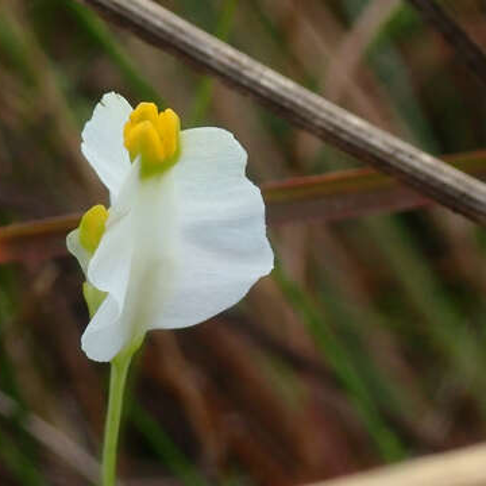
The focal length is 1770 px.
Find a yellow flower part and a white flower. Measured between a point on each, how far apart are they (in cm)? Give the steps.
Yellow flower part: pixel (153, 138), depth ≈ 8.5 cm
White flower: pixel (165, 226), depth ≈ 8.5 cm
Gap across the image ≈ 0.4 cm
Depth gap = 8.5 - 8.5 = 0.0 cm
Straight-line distance = √(gap across the image² + depth gap²) = √(0.4² + 0.0²) = 0.4 cm
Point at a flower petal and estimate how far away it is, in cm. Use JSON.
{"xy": [213, 230], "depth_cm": 8.4}
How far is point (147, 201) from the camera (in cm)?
8.5
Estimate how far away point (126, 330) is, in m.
0.088
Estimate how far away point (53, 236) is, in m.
0.118
